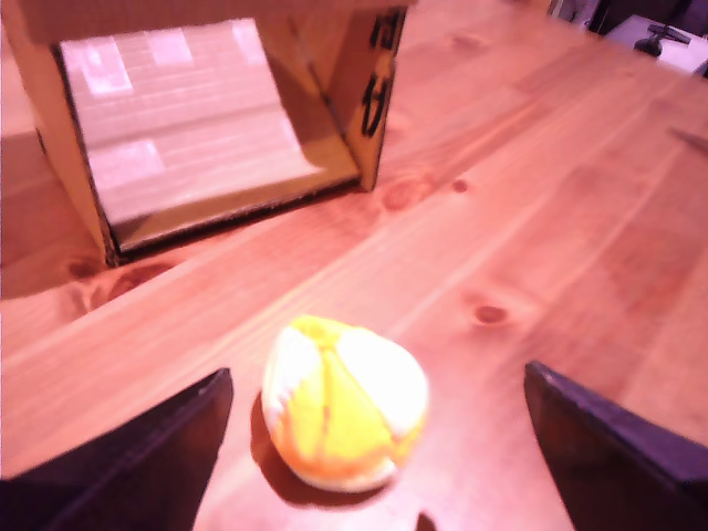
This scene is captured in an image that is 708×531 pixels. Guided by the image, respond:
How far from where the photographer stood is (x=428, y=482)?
18.2 centimetres

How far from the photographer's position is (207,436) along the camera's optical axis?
4.41 inches

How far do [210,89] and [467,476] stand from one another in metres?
0.23

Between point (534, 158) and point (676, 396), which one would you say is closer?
point (676, 396)

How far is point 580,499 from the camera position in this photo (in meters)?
0.10

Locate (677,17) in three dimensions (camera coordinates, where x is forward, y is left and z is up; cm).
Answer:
(181.1, -116.5, 92.0)

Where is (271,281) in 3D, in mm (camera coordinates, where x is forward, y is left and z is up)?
(240, 41, -6)

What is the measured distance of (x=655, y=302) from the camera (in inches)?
10.36

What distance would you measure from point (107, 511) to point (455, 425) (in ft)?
0.48

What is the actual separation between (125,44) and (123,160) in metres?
0.07

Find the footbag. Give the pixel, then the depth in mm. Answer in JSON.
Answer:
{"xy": [343, 401], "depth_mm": 150}

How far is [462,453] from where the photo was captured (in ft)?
0.63

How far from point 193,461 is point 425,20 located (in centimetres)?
50.0

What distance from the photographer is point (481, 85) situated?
0.41m

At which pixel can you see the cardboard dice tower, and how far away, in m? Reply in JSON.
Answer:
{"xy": [210, 111], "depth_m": 0.272}

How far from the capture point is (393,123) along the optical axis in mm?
356

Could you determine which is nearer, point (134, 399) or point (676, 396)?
point (134, 399)

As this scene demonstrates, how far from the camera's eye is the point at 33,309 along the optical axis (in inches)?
8.34

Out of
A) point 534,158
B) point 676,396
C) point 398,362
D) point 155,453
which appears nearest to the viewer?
point 155,453
